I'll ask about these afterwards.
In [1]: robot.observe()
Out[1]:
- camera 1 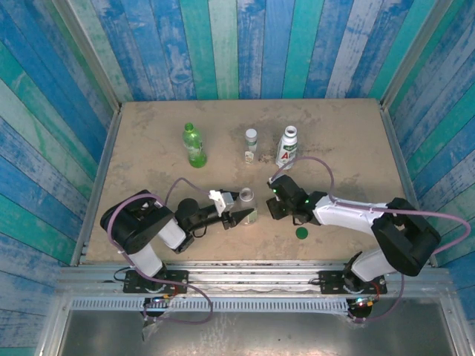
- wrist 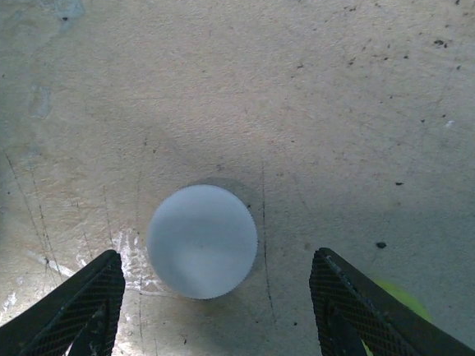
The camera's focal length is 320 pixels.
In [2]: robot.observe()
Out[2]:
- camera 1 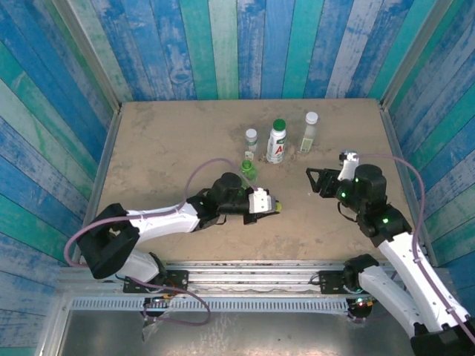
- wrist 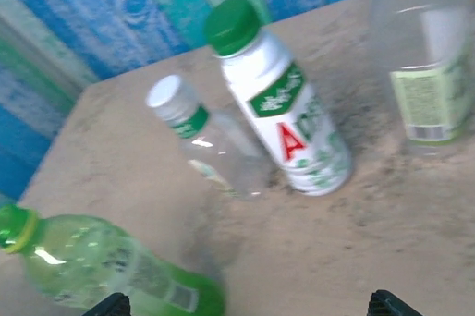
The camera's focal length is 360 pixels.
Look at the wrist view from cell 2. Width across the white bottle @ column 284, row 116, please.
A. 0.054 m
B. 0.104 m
A

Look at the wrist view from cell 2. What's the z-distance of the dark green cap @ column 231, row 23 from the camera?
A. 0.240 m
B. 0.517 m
A

